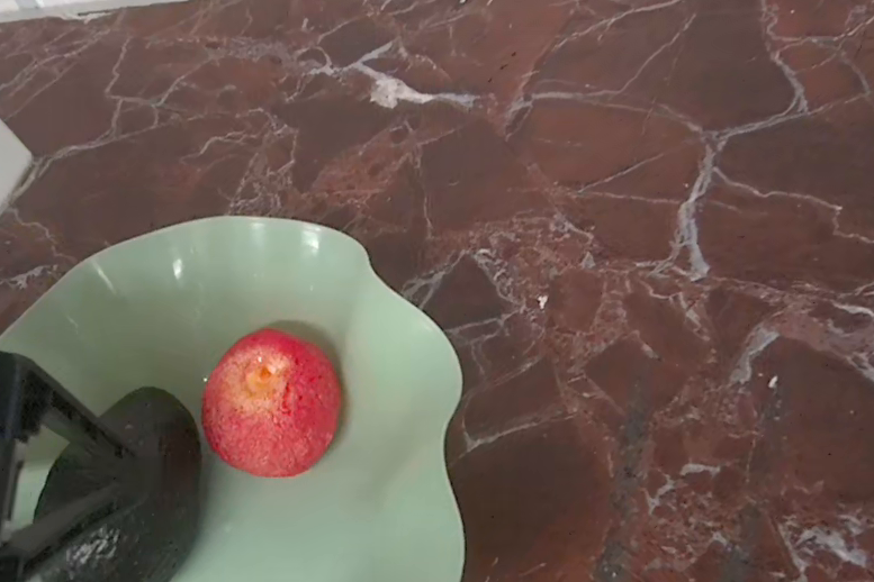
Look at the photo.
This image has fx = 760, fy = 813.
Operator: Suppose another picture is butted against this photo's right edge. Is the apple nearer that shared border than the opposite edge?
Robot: no
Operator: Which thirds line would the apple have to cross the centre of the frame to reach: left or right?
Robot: right
